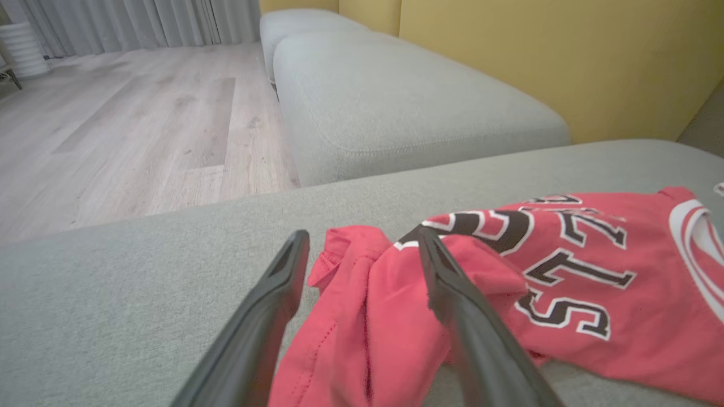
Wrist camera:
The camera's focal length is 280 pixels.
The distance from the camera to point (x=491, y=61) is 818 millimetres.
Point (x=432, y=71) lies at a distance from point (x=194, y=303) of about 712 millimetres.
Straight-line distance, point (x=491, y=61) to point (x=461, y=336): 969 millimetres.
